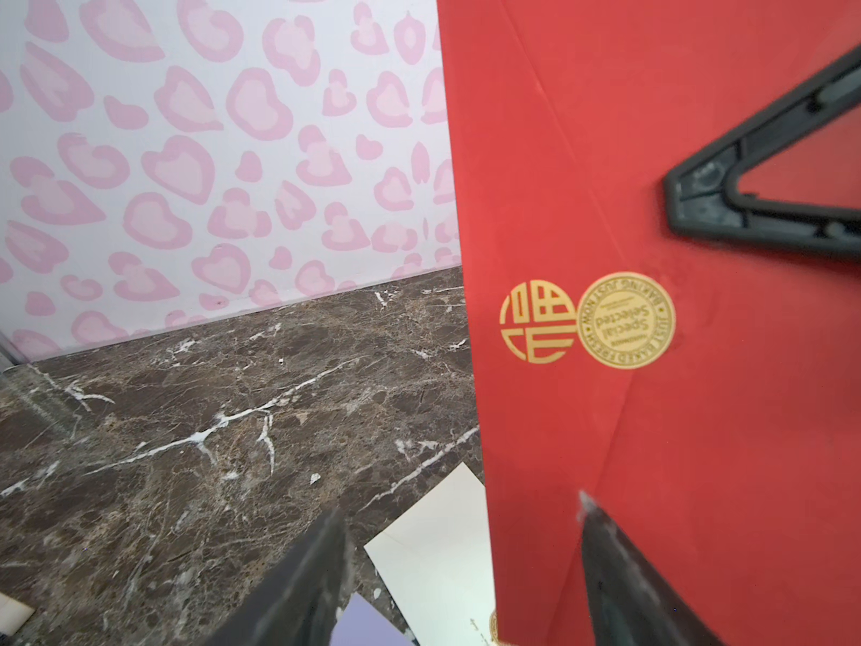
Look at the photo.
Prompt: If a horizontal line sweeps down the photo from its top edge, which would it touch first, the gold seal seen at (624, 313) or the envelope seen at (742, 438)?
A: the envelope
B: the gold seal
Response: B

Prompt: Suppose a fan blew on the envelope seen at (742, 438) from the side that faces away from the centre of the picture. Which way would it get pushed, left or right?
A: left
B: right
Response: A

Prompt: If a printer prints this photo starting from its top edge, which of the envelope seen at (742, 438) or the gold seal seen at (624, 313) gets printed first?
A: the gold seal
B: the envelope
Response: A

